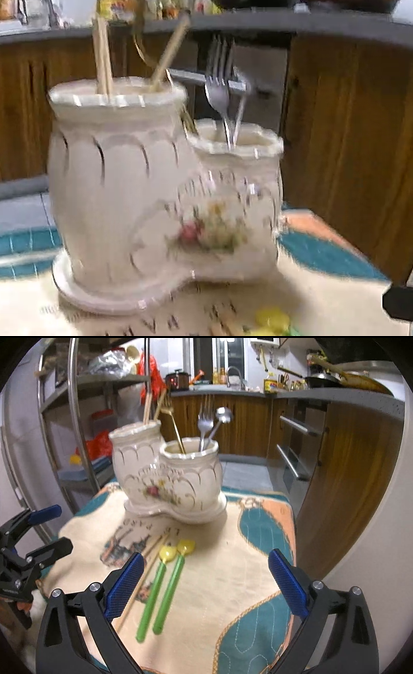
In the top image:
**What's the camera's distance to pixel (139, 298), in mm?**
226

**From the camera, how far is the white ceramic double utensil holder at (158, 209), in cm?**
20.4

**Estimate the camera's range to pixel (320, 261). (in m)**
0.334

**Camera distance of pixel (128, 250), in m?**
0.206

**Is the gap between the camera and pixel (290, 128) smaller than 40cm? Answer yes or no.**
No

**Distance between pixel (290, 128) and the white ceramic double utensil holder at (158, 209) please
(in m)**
0.597

